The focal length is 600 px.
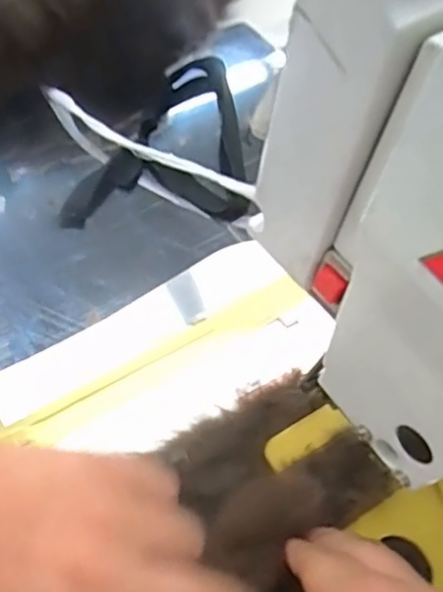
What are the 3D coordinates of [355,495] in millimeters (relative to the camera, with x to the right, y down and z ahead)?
(71, 108, 322)

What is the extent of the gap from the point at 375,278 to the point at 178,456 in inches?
6.31

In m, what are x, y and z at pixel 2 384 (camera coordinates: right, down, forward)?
(-0.135, 0.054, 0.352)

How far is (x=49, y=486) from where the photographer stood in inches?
8.63

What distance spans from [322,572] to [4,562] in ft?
0.43

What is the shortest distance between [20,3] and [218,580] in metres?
0.45

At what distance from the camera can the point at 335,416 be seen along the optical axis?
352 millimetres

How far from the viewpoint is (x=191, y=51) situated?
57.3cm

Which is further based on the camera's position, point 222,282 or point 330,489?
point 222,282

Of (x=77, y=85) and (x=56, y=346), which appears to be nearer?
(x=56, y=346)

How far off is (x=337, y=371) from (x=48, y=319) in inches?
7.88

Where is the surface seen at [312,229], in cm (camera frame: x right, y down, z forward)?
(3.5, -2.5, 24.4)

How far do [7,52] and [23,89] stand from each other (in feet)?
0.10

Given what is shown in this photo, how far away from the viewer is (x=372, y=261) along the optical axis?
0.22 metres

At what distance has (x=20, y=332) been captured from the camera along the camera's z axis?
377 mm

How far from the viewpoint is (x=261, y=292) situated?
41.7cm

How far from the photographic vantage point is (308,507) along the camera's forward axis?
305 millimetres

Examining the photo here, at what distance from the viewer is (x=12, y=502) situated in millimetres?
214

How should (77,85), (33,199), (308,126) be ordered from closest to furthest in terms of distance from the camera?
(308,126), (77,85), (33,199)

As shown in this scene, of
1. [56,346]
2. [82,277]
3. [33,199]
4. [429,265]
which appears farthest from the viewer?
[33,199]

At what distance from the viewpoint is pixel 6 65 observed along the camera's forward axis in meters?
0.48

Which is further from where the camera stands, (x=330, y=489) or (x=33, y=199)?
(x=33, y=199)

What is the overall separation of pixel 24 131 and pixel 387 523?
42.3 cm
